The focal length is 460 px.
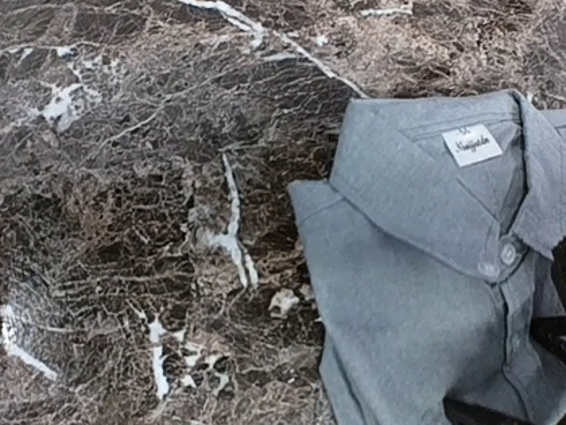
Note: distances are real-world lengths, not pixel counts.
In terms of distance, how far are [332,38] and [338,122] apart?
5.9cm

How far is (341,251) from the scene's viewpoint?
0.782 ft

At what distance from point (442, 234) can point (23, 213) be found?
0.720 ft

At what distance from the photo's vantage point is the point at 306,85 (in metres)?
0.267

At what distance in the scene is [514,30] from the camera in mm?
328

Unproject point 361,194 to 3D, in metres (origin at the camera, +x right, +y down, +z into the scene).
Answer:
(0.042, -0.009, 0.242)

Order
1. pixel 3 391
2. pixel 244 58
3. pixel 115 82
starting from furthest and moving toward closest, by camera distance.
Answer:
1. pixel 244 58
2. pixel 115 82
3. pixel 3 391

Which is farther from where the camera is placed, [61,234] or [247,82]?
[247,82]

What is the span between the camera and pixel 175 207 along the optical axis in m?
0.233

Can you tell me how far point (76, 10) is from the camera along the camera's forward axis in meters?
0.241

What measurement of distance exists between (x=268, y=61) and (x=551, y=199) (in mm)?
195

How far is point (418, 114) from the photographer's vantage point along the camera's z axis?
25.2cm

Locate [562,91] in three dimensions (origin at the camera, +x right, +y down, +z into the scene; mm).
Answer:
(232, -102, 328)

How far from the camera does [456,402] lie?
0.735ft

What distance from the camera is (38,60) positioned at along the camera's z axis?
230 millimetres

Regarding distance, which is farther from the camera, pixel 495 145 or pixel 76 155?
pixel 495 145

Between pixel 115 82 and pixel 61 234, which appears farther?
pixel 115 82

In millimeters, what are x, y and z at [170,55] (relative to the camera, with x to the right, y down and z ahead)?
(-65, -89, 249)

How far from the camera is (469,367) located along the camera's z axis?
0.238m

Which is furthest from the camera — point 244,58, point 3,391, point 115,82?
point 244,58

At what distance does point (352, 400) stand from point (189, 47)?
215mm

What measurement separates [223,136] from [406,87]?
124mm

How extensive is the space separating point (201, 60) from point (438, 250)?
0.555 feet
